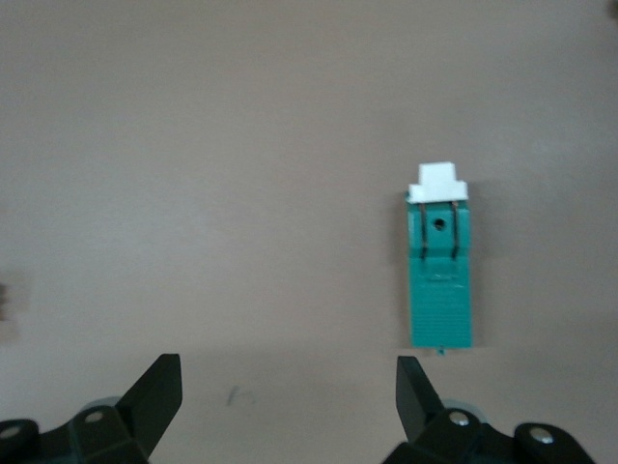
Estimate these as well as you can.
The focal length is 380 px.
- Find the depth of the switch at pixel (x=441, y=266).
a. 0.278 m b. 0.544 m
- a
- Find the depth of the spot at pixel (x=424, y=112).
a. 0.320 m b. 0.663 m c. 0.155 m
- a
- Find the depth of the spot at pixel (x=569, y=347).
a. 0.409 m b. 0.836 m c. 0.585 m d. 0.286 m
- d
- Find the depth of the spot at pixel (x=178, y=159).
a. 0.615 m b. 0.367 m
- b
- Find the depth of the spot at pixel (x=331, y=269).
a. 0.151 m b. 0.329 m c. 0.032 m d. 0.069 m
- b
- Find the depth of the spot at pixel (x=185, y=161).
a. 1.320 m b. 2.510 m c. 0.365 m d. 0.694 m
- c
